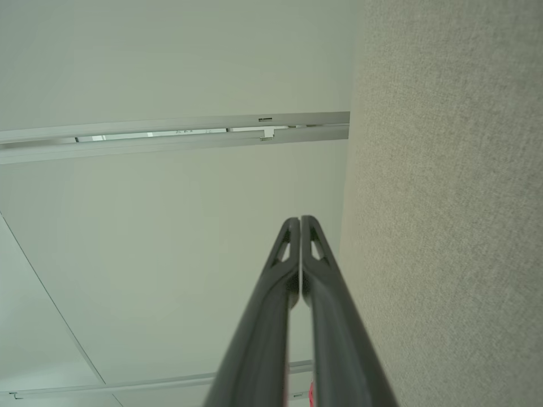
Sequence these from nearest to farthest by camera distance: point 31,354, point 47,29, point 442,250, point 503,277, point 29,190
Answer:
point 503,277, point 442,250, point 47,29, point 29,190, point 31,354

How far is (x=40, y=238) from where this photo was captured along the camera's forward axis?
0.773 meters

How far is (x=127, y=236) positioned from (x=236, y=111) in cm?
45.5

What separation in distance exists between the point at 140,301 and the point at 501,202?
3.149ft

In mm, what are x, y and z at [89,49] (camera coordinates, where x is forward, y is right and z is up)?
(578, -372, 316)

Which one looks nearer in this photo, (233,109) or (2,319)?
(233,109)

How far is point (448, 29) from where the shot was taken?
0.549 ft

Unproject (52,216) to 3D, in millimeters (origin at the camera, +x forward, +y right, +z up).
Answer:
(747, -569, -35)

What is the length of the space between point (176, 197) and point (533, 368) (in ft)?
2.372

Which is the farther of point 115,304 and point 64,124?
point 115,304

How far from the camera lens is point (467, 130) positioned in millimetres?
155

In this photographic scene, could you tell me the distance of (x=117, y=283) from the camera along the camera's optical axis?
33.38 inches

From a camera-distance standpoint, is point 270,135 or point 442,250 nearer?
point 442,250

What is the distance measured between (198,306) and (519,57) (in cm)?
94.4

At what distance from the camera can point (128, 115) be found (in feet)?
2.104

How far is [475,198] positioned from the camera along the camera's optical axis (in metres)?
0.153

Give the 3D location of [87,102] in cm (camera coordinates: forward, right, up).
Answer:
(62.4, -40.1, 22.3)

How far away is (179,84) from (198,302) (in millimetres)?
635

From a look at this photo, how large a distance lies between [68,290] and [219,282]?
1.465 feet

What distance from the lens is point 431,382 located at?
20.8 centimetres

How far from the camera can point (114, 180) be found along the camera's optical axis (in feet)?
2.332

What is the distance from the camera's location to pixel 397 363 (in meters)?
0.269

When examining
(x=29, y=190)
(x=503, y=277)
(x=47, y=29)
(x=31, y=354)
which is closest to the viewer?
(x=503, y=277)
